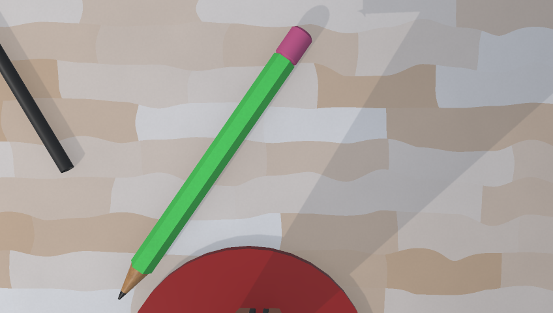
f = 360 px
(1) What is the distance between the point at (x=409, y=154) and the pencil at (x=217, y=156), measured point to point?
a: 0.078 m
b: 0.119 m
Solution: a: 0.078 m
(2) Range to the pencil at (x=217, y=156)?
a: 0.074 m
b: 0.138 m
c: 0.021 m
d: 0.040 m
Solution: b: 0.138 m
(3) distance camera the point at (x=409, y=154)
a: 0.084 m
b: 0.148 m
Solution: b: 0.148 m
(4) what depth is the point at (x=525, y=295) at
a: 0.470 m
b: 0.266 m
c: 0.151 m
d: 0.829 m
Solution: c: 0.151 m
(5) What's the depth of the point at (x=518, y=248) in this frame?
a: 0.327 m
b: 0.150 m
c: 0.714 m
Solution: b: 0.150 m
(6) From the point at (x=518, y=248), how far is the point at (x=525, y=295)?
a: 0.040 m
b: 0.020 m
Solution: b: 0.020 m
